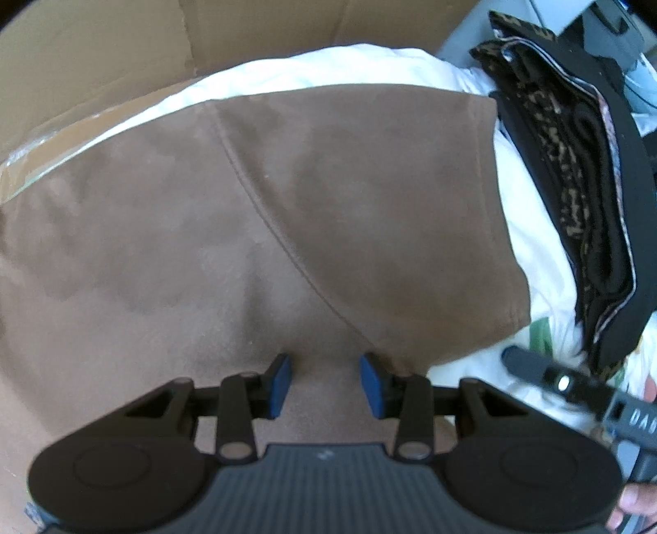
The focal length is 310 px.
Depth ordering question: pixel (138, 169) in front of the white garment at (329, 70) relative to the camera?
yep
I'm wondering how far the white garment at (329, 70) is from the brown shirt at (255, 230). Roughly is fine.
Measured point to point, the brown shirt at (255, 230) and the white garment at (329, 70) are 13 cm apart.
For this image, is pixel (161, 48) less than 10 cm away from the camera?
nope
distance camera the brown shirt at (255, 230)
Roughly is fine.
From the lens, the brown shirt at (255, 230) is about 15 cm away.
